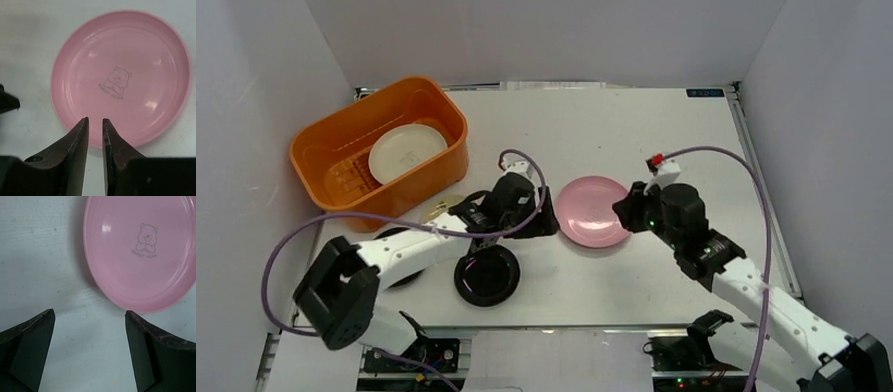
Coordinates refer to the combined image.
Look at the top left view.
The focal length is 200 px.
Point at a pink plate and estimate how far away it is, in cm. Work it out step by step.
Location: (121, 73)
Edges: (50, 81), (190, 77)
Size in the image = sqrt((190 - 50)^2 + (81 - 77)^2) = 140 px
Actual size ≈ 20.5 cm
Depth = focal length * actual size / size in the image = 200 * 20.5 / 140 = 29.3 cm
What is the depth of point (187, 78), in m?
0.253
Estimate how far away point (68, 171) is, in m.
0.070
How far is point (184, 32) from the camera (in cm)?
27.7
